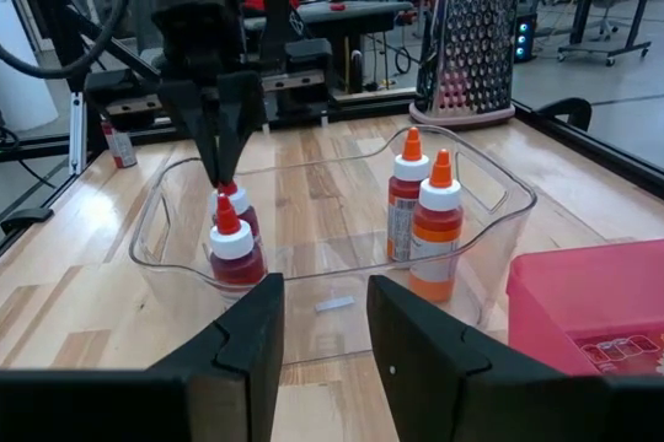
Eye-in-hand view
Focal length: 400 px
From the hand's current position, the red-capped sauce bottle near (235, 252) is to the left.
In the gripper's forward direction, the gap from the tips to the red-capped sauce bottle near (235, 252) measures 13.4 centimetres.
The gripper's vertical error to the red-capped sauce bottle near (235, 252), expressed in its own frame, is 5.1 centimetres down.
